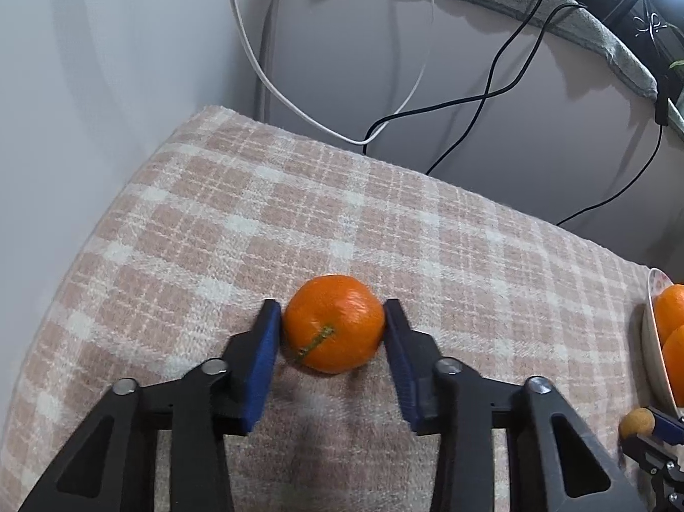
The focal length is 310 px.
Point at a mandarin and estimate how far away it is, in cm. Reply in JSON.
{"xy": [334, 329], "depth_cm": 9.9}
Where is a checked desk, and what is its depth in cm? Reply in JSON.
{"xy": [236, 246], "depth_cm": 14.0}
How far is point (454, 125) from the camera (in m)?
0.34
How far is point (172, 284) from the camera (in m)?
0.12
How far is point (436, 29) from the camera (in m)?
0.26
